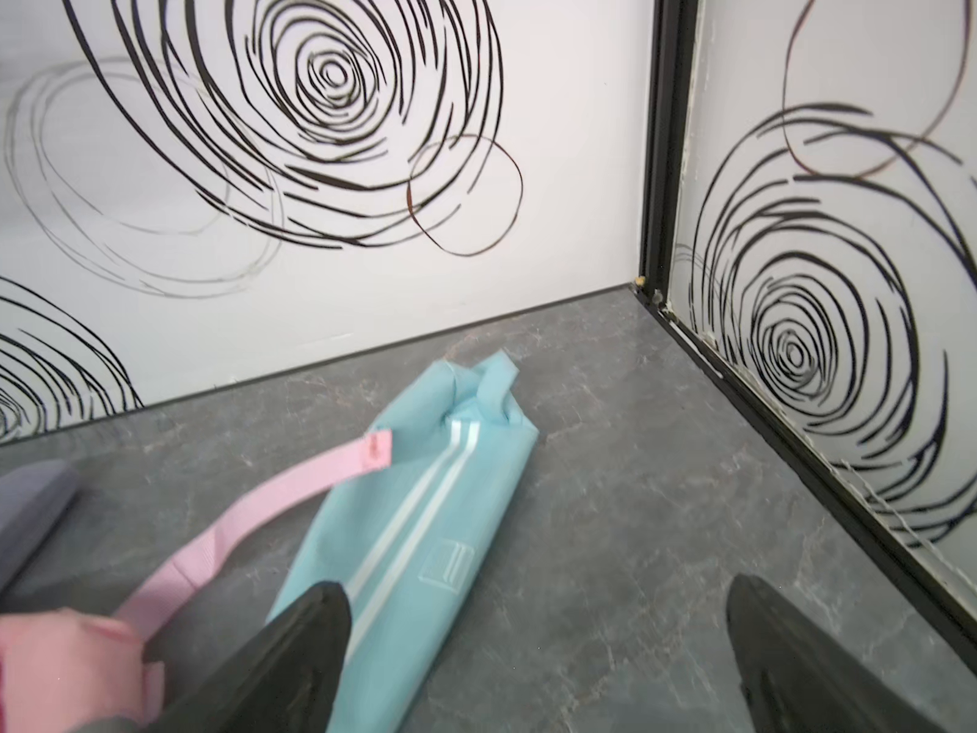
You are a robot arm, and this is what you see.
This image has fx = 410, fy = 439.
(1) Give the depth of the light-blue pouch relative to the camera. Reply in plain English.
Solution: The depth is 0.247 metres.
(2) To get my fingers lined up with the light-blue pouch, which way and how far do I move sideways? Reply in plain English.
Solution: About 0.079 metres left, I think.
(3) How far is the strap at [193, 566] from the end of the gripper fingers? Reply in plain English.
Solution: 0.285 metres in a straight line.
